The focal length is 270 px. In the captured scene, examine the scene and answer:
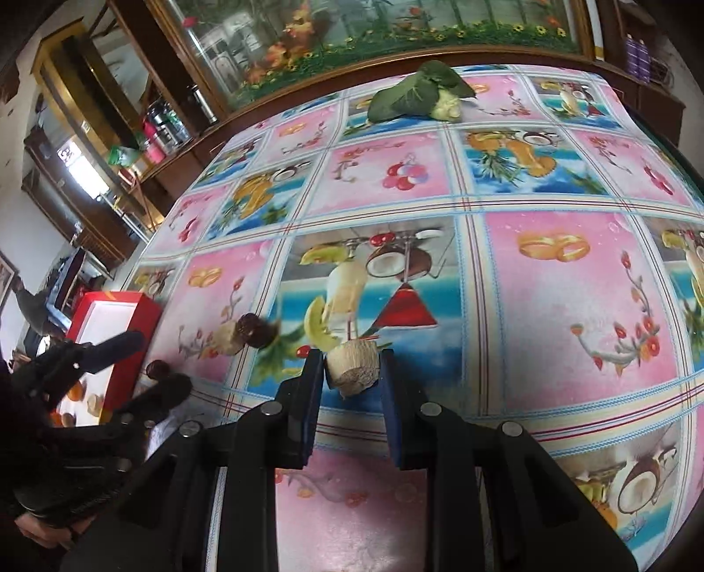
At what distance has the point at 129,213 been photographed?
166.3 centimetres

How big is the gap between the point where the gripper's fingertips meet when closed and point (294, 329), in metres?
0.053

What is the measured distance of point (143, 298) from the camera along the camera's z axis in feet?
0.702

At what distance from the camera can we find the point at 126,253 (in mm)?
2719

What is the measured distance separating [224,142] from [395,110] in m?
1.275

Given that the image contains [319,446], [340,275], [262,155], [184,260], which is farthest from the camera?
[262,155]

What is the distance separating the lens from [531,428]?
89mm

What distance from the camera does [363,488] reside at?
0.100m

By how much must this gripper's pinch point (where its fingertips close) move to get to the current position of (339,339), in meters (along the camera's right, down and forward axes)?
(-0.007, -0.009, 0.022)

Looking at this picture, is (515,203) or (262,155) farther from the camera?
(262,155)

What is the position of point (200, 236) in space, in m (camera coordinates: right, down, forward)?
(-0.183, -0.066, 0.295)

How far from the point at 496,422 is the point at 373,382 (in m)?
0.062

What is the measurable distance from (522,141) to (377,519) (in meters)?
0.316

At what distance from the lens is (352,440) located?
116 mm

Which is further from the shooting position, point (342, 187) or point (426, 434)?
point (342, 187)

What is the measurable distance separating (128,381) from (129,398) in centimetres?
1.7

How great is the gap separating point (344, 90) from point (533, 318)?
46.3 cm

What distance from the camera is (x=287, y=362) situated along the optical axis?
0.154 m

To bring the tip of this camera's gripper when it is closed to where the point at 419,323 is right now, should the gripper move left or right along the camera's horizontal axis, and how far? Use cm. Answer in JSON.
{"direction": "right", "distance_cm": 3.6}

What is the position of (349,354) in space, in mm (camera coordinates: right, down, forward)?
(0, 28, 116)

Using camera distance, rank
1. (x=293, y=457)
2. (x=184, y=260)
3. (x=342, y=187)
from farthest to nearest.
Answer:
1. (x=184, y=260)
2. (x=342, y=187)
3. (x=293, y=457)

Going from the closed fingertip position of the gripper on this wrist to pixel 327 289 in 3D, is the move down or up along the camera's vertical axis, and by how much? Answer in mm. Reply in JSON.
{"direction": "up", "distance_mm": 37}

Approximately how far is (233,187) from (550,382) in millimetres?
408

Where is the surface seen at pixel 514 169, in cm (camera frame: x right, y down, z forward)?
(13.8, -10.1, 17.9)

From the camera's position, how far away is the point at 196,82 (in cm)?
90.9

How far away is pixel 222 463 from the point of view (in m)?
0.064
